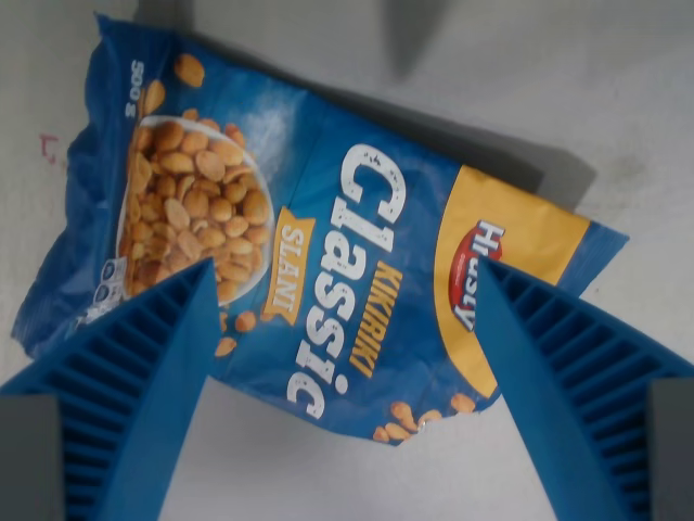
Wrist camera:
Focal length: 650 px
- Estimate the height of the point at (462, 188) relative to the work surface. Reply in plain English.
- Relative to the work surface, the height of the point at (462, 188) is 2.3 centimeters.
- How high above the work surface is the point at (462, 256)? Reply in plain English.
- Measured up from the work surface, the point at (462, 256) is at 2.5 centimeters.
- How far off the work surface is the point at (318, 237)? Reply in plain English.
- Measured up from the work surface, the point at (318, 237) is at 1.7 centimeters.
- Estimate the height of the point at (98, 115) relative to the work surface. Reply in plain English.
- Measured up from the work surface, the point at (98, 115) is at 3.3 centimeters.
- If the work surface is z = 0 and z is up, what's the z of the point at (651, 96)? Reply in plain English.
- Relative to the work surface, the height of the point at (651, 96) is 0.0 centimeters.
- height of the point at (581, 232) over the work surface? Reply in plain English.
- Measured up from the work surface, the point at (581, 232) is at 3.5 centimeters.
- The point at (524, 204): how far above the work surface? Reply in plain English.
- Relative to the work surface, the height of the point at (524, 204) is 2.9 centimeters.
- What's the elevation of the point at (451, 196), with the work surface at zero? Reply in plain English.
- The point at (451, 196) is 2.3 centimeters above the work surface.
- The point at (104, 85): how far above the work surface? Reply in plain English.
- Measured up from the work surface, the point at (104, 85) is at 3.3 centimeters.
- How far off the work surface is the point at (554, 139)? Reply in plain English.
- The point at (554, 139) is 0.0 centimeters above the work surface.
